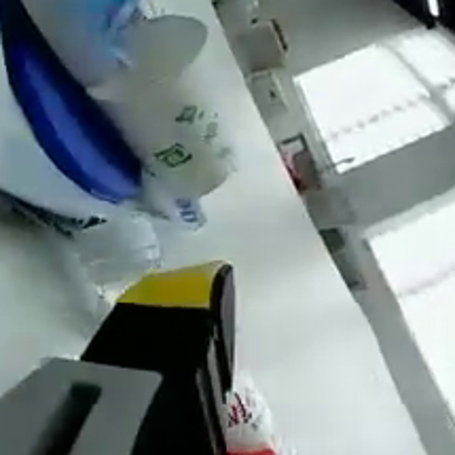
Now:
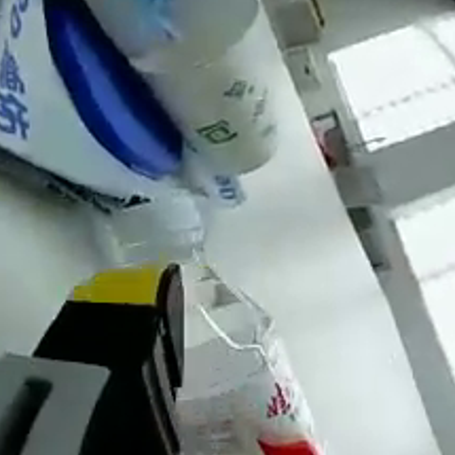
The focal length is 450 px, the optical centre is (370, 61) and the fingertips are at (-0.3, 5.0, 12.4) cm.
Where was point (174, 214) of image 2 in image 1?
[133, 234]
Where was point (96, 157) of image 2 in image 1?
[56, 182]
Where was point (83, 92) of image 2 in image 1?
[41, 120]
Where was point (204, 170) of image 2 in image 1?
[164, 194]
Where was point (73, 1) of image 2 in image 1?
[29, 32]
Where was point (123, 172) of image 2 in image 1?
[83, 196]
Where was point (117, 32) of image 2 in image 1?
[72, 62]
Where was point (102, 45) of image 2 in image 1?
[59, 74]
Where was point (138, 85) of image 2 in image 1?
[94, 112]
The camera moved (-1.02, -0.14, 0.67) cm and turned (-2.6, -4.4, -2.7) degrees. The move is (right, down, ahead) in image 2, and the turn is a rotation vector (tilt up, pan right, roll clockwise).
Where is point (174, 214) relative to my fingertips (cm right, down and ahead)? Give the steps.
Match in image 1: (133, 234)
Lens distortion: too large to triangulate
Depth ≈ 16.3 cm
Right of the camera ≈ -8.0 cm
Down from the camera ≈ 6.2 cm
From the fingertips = (right, down, depth) − fingertips = (-8.0, 6.2, 16.3) − (-0.3, 5.0, 12.4) = (-7.7, 1.2, 3.9) cm
Between the fingers? no
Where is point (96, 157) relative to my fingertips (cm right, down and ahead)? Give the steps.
Match in image 1: (56, 182)
Lens distortion: too large to triangulate
Depth ≈ 13.8 cm
Right of the camera ≈ -9.9 cm
Down from the camera ≈ 3.5 cm
From the fingertips = (right, down, depth) − fingertips = (-9.9, 3.5, 13.8) − (-0.3, 5.0, 12.4) = (-9.6, -1.5, 1.4) cm
Between the fingers? no
